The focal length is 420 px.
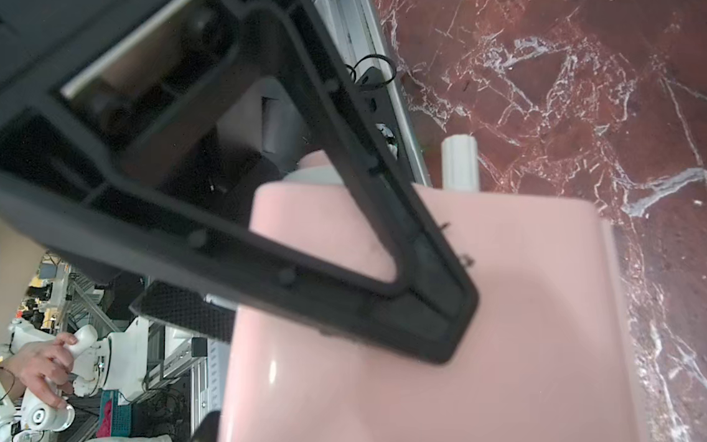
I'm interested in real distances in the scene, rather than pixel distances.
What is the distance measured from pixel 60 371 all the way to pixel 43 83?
876mm

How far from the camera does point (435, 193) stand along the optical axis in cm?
8.8

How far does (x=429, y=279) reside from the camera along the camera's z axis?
0.262ft

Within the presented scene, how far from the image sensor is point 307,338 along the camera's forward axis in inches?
3.05

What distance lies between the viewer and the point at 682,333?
0.232 metres

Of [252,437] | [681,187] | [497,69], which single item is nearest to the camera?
[252,437]

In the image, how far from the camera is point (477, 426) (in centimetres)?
7.5

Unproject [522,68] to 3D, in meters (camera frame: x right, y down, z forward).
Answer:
(0.127, -0.108, 0.319)

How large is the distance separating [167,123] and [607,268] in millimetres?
87

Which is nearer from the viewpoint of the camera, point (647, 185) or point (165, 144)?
point (165, 144)

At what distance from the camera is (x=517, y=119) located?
0.318m

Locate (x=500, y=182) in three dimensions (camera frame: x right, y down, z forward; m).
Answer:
(0.110, -0.028, 0.324)

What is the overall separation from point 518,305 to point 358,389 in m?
0.033

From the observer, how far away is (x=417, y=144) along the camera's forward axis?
39.7 centimetres

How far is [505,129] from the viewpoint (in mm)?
326

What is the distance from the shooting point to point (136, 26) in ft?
0.217

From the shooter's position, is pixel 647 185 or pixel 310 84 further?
pixel 647 185

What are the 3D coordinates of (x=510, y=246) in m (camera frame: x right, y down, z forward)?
(0.031, 0.004, 0.085)

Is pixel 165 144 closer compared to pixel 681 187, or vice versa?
pixel 165 144

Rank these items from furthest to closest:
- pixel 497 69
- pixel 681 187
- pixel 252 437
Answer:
pixel 497 69 → pixel 681 187 → pixel 252 437

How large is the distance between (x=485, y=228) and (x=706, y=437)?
0.723 ft

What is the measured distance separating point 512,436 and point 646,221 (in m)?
0.225

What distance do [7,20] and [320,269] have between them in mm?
64
